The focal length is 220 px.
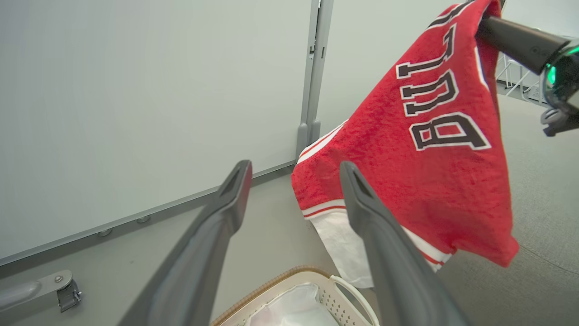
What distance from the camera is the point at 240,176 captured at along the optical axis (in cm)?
9.0

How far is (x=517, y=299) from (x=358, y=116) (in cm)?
37.7

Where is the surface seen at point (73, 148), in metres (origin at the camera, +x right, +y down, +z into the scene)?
(-0.469, -0.015, 0.454)

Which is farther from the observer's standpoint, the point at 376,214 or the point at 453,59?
the point at 453,59

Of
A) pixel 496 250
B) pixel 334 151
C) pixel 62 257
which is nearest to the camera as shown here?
pixel 496 250

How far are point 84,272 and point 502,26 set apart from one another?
86.4cm

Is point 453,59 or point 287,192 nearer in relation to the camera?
point 453,59

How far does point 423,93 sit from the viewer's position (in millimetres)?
180

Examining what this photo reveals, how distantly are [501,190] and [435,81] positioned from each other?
3.58 inches

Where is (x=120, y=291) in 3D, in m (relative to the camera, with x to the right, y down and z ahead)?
(-0.407, 0.326, 0.503)

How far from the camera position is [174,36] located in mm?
473

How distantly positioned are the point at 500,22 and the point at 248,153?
26.40 inches

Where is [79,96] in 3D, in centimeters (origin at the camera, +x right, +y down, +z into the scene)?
(-42.3, -11.9, 42.2)

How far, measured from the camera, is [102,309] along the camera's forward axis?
1.532 ft

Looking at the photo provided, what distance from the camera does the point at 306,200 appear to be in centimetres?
27.9

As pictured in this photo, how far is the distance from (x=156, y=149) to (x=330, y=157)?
50.3cm

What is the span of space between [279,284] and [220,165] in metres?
0.408

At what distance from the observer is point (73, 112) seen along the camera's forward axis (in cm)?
42.7

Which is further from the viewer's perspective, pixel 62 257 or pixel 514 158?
pixel 62 257

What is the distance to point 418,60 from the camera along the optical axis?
0.599 feet

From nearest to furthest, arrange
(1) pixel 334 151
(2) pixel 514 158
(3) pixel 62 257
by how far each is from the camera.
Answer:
(1) pixel 334 151, (2) pixel 514 158, (3) pixel 62 257

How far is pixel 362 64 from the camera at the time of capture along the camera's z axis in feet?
2.841

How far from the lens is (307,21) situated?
2.129 ft
